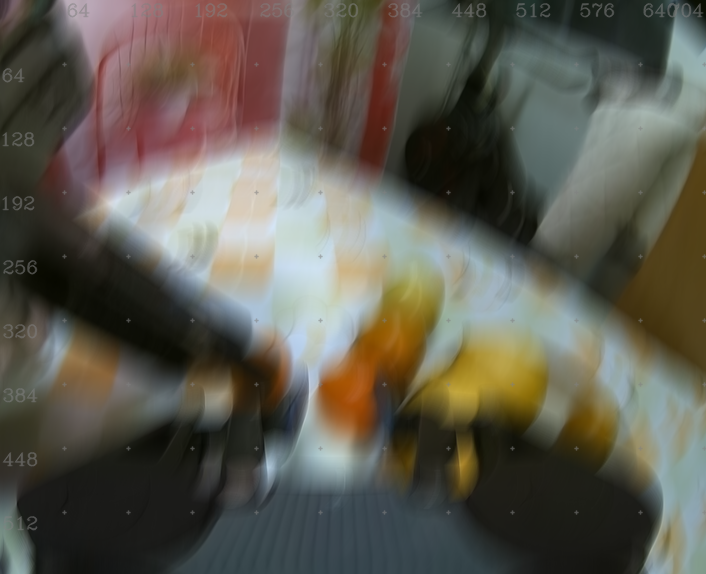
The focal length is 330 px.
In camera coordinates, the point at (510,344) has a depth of 0.174 metres.
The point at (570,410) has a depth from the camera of 0.178 metres.
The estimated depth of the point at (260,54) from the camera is 0.655 metres.
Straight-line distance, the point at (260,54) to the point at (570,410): 0.953 metres.
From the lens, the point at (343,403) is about 0.163 metres away.
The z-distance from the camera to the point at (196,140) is 0.766 metres.
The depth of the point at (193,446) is 0.074 metres.
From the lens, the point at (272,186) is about 0.394 metres away.
